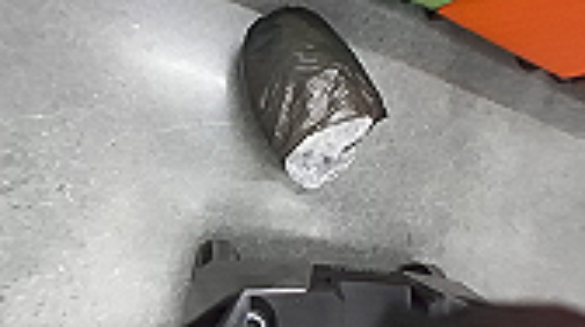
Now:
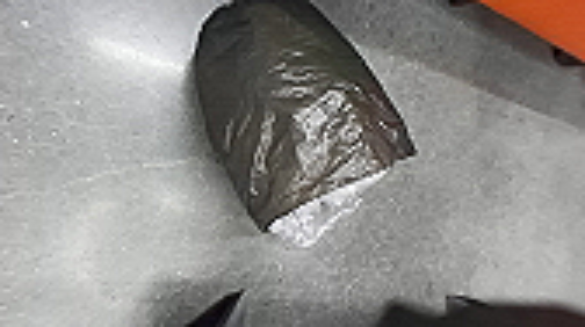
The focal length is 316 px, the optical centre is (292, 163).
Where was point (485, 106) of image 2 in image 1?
[457, 98]
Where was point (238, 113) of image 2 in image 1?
[271, 82]
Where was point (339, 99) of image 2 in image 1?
[335, 72]
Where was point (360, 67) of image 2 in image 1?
[349, 56]
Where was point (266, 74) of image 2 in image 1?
[290, 58]
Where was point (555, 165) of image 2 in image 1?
[520, 151]
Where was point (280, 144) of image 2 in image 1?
[297, 101]
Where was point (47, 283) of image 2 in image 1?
[139, 196]
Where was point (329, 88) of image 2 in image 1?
[328, 66]
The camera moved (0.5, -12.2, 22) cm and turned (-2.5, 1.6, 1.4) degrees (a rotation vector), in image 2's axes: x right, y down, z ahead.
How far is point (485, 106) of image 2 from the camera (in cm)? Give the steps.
In image 1: (457, 98)
Lens distortion: small
Without the rotation = (457, 98) rotated by (2.5, -1.6, -1.4) degrees = (446, 81)
Parallax in x = 446 - 485 = -39 px
Pixels from centre = 446 - 292 = 154 px
Depth = (focal length * move right - pixels from centre * move ahead) / parallax = (316 * 0.5 - 154 * 22) / (-39) = (158 - 3388) / (-39) = -3230 / (-39) = 82.8 cm
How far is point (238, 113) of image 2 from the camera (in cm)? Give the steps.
In image 1: (271, 82)
Lens distortion: small
Without the rotation = (271, 82) rotated by (2.5, -1.6, -1.4) degrees = (260, 68)
Parallax in y = 68 - 113 = -45 px
Pixels from centre = 68 - 163 = -95 px
Depth = (focal length * move down - pixels from centre * move ahead) / parallax = (316 * (-12.2) - (-95) * 22) / (-45) = (-3855.2 - (-2090)) / (-45) = -1765.2 / (-45) = 39.2 cm
